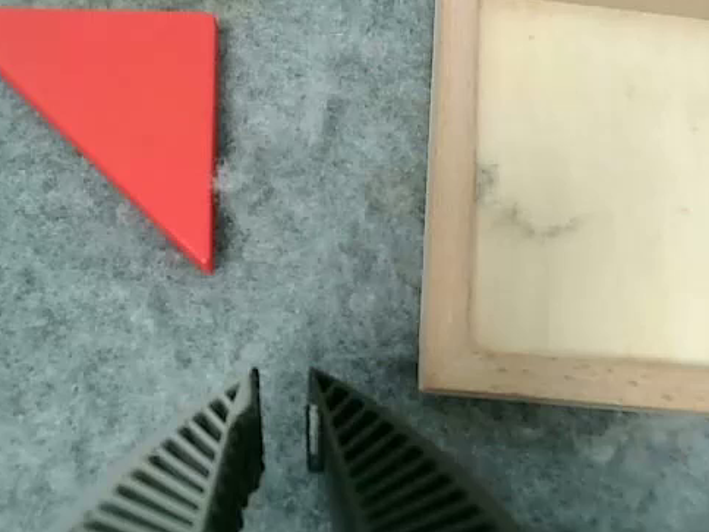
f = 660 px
Is the spot at pixel 286,69 nearer than 10 centimetres to the camera or not? Return a boolean.
false
How far away from the viewer does the spot at pixel 132,437 sit?
14.8 centimetres
The spot at pixel 626,522 is how far from the camera?
14.6 centimetres
For this image, determine the depth of the spot at pixel 497,416.
15.2 centimetres
